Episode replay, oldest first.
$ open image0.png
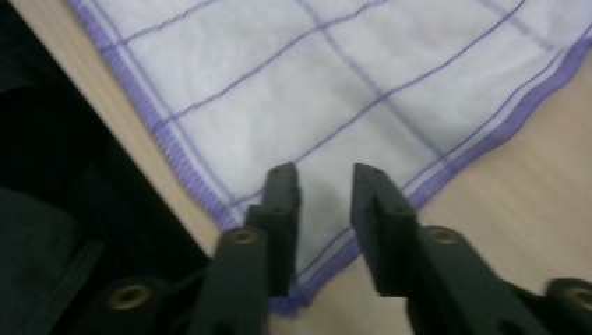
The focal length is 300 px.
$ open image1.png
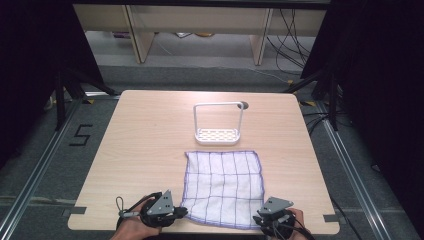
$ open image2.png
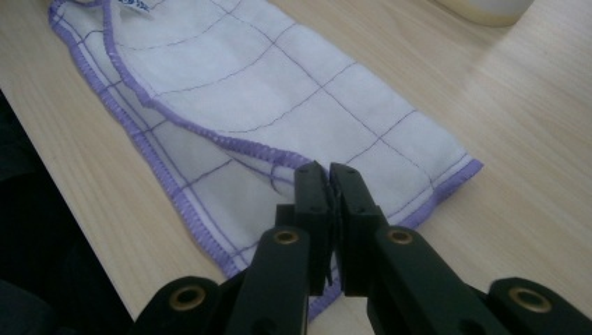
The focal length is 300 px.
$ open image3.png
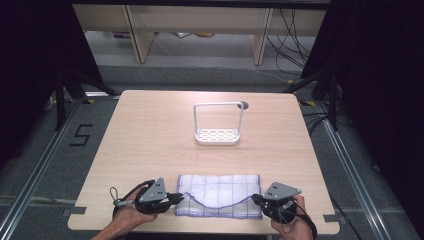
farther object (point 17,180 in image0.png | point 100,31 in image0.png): point 17,180 in image0.png
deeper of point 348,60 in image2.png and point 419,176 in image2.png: point 348,60 in image2.png
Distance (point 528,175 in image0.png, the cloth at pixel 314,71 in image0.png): 0.114 m
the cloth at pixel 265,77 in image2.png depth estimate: 0.199 m
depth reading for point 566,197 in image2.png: 0.171 m
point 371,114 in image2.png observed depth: 0.187 m
